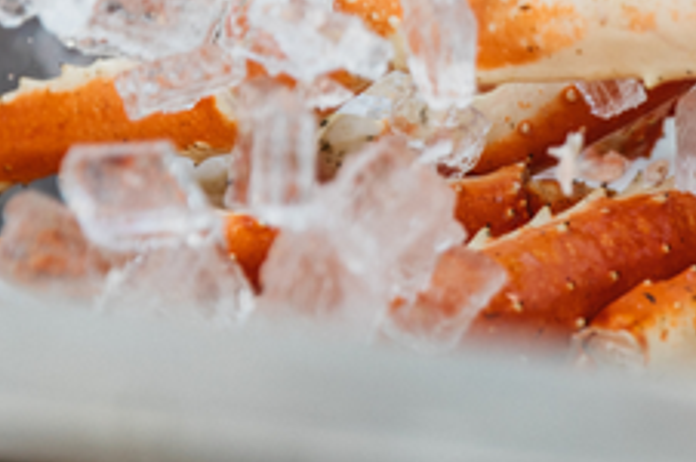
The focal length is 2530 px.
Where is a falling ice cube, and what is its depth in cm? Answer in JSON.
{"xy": [133, 195], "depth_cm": 65.0}
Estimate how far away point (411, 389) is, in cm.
48.6
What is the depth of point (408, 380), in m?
0.488
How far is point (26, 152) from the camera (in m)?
0.773
